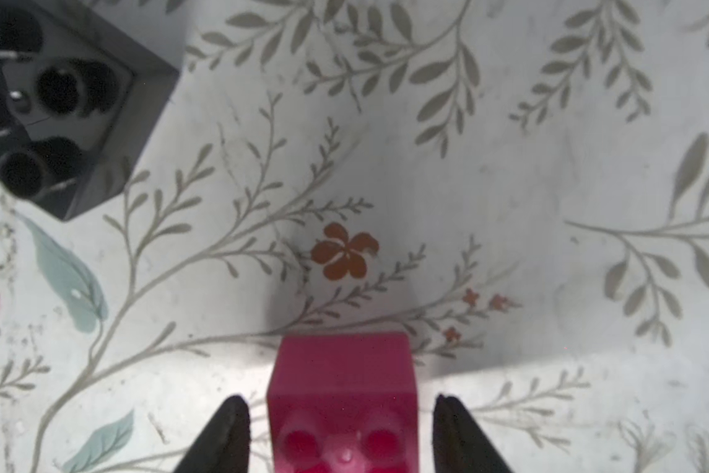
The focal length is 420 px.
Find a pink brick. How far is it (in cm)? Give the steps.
Position in the image: (343, 378)
Edge pixels: (270, 436), (418, 431)
Apparent span = √((418 - 270)² + (436 - 431)²) = 148 px
True span ≈ 3.0 cm
Distance from the camera = focal length · true span / apparent span = 420 · 3.0 / 148 = 8.5 cm
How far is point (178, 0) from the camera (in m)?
0.09
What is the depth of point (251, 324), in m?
0.10
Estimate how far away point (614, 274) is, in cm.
9.8
